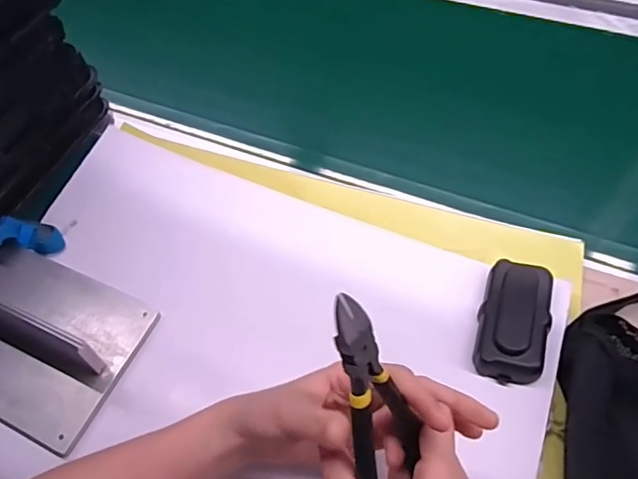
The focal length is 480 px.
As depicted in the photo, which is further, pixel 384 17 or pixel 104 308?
pixel 384 17

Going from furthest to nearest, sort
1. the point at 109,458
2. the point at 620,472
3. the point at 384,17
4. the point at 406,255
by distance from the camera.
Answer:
the point at 384,17
the point at 406,255
the point at 620,472
the point at 109,458

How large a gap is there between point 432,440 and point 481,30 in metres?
0.766

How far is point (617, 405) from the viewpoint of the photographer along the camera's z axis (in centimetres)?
38.8

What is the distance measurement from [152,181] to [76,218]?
0.089 metres

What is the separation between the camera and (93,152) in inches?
20.31

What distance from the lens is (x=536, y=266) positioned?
1.476ft

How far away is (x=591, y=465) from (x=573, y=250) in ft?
0.627

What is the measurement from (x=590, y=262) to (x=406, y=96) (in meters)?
0.536

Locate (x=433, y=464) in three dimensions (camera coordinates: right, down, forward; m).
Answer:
(0.062, 0.125, 0.269)

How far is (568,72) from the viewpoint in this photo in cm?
85.9

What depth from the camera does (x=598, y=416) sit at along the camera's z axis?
0.379 m

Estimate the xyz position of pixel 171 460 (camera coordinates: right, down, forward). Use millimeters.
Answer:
(-103, 153, 313)

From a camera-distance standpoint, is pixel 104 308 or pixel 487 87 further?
pixel 487 87

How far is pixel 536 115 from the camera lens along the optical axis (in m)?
0.908

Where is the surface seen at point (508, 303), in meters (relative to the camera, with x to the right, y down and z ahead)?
(0.155, 0.056, 0.425)

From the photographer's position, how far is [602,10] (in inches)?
29.65

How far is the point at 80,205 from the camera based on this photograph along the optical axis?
48.7 cm

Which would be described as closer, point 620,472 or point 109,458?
point 109,458

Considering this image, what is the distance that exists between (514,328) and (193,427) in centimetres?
26.5

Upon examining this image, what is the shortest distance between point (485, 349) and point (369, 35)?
652mm

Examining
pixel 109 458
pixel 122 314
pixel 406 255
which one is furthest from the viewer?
pixel 406 255

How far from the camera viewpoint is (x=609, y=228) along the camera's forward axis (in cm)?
97.1
